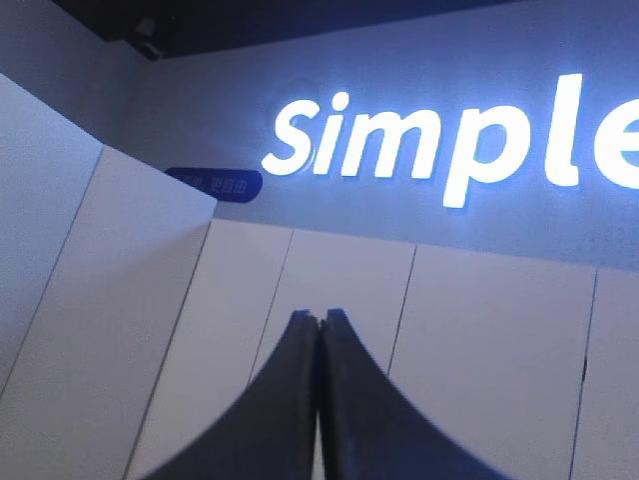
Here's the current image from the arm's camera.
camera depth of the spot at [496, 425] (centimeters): 100.1
